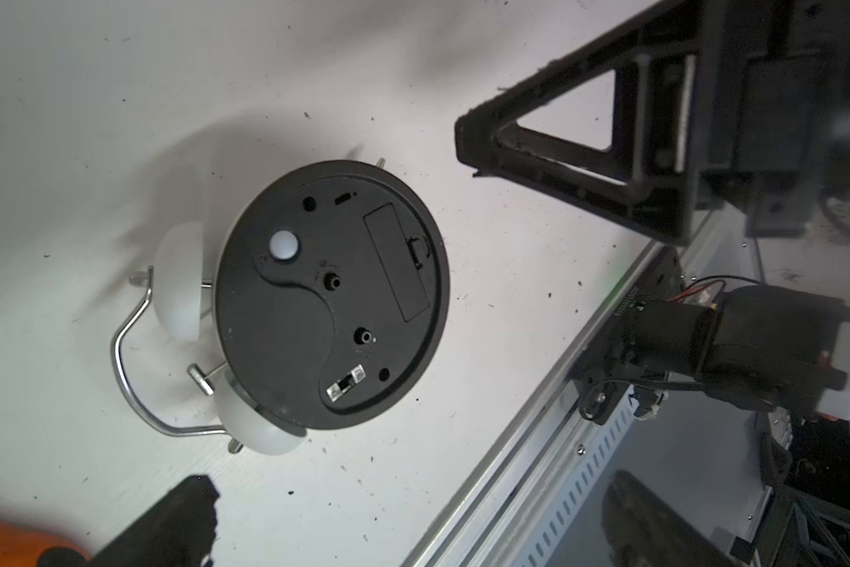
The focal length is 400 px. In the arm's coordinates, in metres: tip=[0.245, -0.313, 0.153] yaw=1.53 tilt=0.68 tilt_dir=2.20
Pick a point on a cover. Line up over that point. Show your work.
Cover: at (396, 259)
Where the gripper would land: (293, 376)
Gap right in the image ≈ 0.050 m
Gap up in the image ≈ 0.046 m
Image right, in the arm's axes = (cos(yaw), sin(yaw)) = (cos(1.53), sin(1.53)) = (0.041, 0.999)
Image up, in the arm's axes = (-sin(yaw), cos(yaw)) = (-0.999, 0.041)
Move = gap right × image right + gap up × image up = 0.050 × (0.041, 0.999) + 0.046 × (-0.999, 0.041) = (-0.044, 0.052) m
Target = tip + move = (0.245, -0.313) + (-0.044, 0.052) = (0.201, -0.261) m
Distance to move = √((-0.044)² + 0.052²) = 0.068 m
Lined up before the move (within 0.02 m)? 0.068 ≥ 0.02, so no
